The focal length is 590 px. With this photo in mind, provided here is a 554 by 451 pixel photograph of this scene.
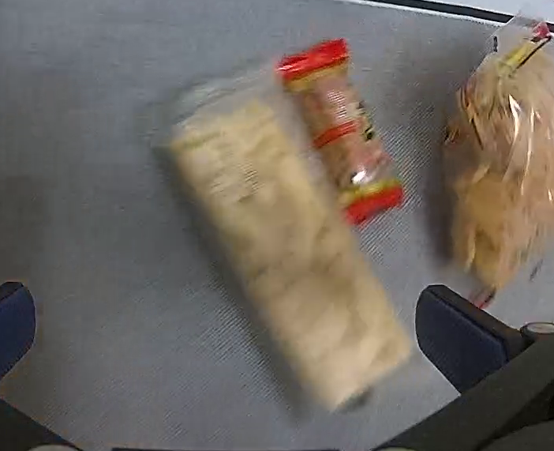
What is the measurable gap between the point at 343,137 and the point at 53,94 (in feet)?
0.358

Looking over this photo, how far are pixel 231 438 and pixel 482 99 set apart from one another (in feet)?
0.477

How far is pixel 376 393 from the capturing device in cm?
20.7

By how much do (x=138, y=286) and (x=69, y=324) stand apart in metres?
0.028

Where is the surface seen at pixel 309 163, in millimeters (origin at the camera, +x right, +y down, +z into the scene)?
(11, -21, 195)

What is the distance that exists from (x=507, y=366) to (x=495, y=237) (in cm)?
12.2

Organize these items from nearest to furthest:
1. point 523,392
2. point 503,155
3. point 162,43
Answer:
point 523,392
point 503,155
point 162,43

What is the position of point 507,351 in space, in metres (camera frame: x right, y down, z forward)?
(0.042, 0.024, 0.099)

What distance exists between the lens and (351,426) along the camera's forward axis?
0.204m

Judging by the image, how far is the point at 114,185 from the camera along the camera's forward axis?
20.4 centimetres

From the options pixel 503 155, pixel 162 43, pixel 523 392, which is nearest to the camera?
pixel 523 392

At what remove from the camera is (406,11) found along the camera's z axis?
235 mm

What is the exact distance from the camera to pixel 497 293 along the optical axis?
0.220m

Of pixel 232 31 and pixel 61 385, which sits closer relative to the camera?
pixel 61 385

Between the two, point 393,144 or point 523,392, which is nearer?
point 523,392

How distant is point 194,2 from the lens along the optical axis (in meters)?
0.220

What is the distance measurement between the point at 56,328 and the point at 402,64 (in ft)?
0.549

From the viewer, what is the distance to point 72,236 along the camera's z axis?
0.199m

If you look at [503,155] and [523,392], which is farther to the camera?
[503,155]

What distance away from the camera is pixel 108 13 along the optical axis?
213 millimetres

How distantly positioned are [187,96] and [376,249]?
9.0cm

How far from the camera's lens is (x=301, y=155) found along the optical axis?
7.64 inches

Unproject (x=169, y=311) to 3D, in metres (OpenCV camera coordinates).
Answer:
(-0.037, 0.030, 0.201)
